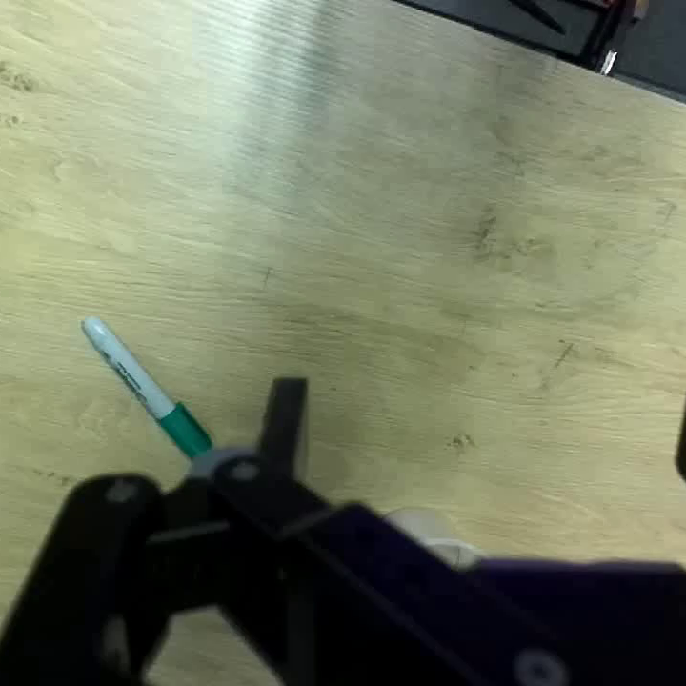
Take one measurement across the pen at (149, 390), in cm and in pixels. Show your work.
Actual size ~ 13.0 cm
Edge pixels: (86, 318), (204, 453)
Apparent size = sqrt((204 - 86)**2 + (453 - 318)**2) = 179 px
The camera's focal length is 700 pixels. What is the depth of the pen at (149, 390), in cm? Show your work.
Distance from the camera = focal length * actual size / apparent size = 700 * 13.0 / 179 = 50.8 cm
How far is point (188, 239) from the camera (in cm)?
49.5
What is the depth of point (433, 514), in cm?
57.9
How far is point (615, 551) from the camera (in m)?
0.614
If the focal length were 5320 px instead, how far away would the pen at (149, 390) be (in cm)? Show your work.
Distance from the camera = focal length * actual size / apparent size = 5320 * 13.0 / 179 = 386.4 cm
